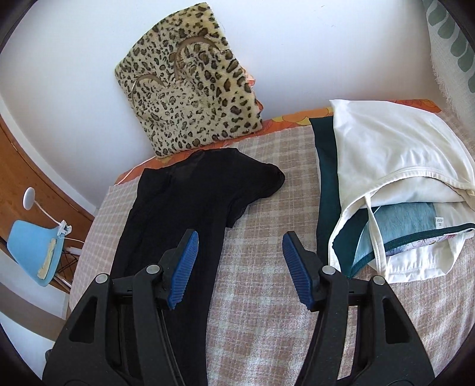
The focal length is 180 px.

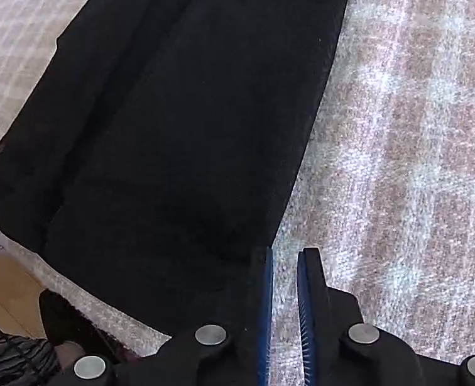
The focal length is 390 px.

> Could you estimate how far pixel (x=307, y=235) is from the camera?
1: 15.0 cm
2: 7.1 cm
1
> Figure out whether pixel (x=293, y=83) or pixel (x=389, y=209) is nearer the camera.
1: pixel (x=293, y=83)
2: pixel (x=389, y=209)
2
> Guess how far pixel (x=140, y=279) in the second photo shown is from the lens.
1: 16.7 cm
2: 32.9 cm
1
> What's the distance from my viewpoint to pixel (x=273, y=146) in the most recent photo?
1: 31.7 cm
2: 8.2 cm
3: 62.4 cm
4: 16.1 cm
4
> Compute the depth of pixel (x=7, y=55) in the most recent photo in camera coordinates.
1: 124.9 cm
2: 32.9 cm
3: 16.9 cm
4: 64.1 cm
2
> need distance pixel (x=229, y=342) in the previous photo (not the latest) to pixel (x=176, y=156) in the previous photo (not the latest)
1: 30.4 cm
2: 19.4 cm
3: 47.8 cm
3
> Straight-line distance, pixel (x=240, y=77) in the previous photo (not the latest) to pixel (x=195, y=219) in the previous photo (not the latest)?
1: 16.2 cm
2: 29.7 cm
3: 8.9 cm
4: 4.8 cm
2
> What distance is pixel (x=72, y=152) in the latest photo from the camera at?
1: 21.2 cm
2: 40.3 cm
1
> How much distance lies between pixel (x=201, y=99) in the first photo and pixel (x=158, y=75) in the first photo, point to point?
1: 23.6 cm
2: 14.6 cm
2
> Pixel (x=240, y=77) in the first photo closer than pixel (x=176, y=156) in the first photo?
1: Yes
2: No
1
